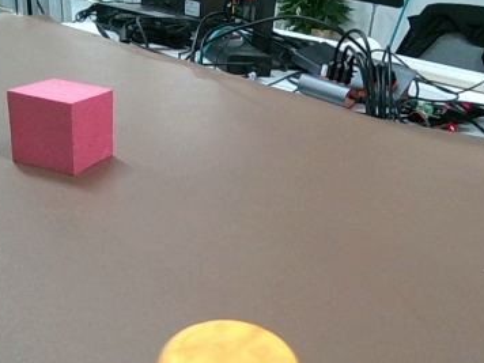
The estimated depth of the red cube seen at [61, 121] from the camera is 40.2 centimeters.
In reality, the red cube seen at [61, 121] is 7.9 centimeters wide.
